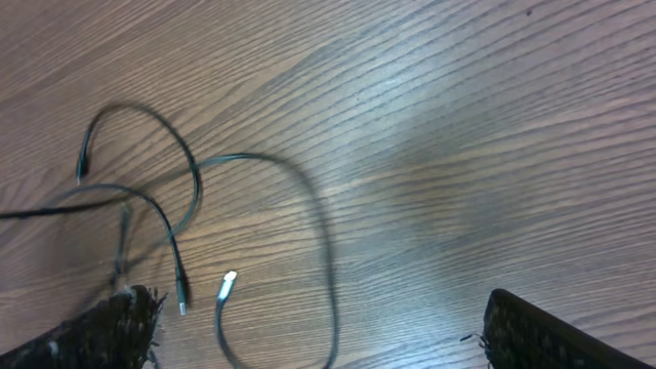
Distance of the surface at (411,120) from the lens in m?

0.280 m.

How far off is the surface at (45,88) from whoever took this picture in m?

0.365 m.

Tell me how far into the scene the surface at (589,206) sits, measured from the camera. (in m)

0.258 m.

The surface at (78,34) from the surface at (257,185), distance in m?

0.250 m.

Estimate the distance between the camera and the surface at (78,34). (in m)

0.345 m.

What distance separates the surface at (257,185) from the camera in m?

0.322 m.

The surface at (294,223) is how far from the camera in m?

0.319 m.

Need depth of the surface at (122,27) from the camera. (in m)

0.331 m.

